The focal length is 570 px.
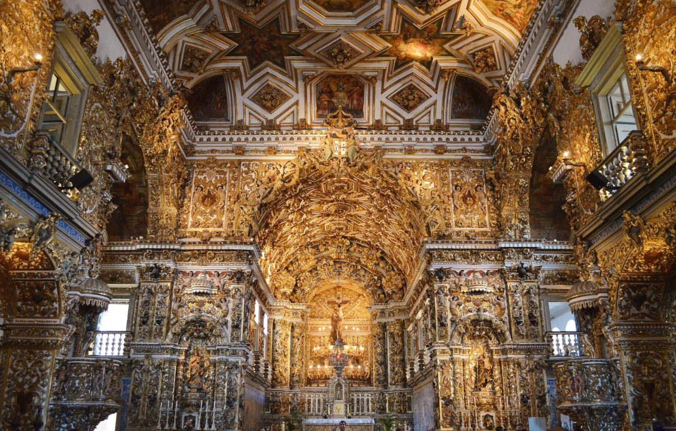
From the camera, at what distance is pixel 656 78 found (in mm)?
8118

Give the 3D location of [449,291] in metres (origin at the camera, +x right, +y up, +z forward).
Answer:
(3.31, -2.26, 16.71)

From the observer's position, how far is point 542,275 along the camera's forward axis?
16.8 meters

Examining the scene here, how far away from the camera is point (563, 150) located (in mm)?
11728

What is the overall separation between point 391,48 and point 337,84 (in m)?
2.26

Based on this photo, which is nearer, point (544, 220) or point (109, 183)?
point (109, 183)

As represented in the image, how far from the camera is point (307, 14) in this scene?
15.5 m

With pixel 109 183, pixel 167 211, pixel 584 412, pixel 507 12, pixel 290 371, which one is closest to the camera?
pixel 584 412

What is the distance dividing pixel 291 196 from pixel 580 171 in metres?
10.6

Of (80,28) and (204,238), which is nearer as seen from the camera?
(80,28)

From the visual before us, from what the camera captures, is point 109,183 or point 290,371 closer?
point 109,183

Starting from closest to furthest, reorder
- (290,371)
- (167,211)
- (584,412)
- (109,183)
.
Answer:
(584,412) < (109,183) < (167,211) < (290,371)

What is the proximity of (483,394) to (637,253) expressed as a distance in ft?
28.4

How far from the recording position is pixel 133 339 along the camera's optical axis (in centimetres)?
1594

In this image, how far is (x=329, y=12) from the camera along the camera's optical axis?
15.6 m

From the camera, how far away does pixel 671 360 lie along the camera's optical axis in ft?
29.4

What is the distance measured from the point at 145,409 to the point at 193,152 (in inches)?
308

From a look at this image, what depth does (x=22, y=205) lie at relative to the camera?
8061 millimetres

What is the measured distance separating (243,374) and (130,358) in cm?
321

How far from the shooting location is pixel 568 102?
11618 millimetres

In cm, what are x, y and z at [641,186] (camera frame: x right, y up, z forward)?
(428, 41, 796)

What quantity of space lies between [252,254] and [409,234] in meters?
6.07

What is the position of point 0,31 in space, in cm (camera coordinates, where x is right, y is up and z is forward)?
(-463, 253, 778)
